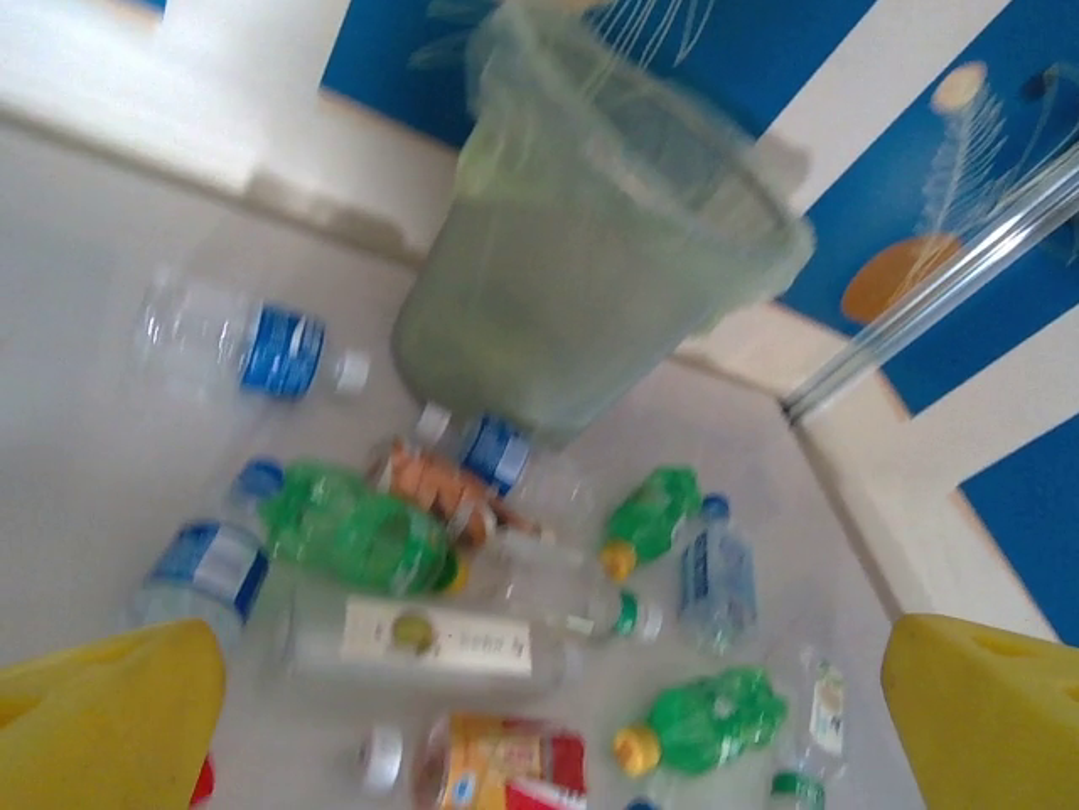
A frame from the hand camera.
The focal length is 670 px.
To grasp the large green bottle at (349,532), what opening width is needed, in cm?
5.3 cm or so.
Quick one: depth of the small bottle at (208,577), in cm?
About 34.5 cm from the camera.
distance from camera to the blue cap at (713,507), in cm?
About 67.2 cm from the camera.
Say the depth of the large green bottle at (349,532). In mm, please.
The large green bottle at (349,532) sits about 375 mm away.
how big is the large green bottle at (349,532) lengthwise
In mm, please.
Looks like 116 mm.
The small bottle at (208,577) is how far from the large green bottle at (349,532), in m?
Around 0.075 m.
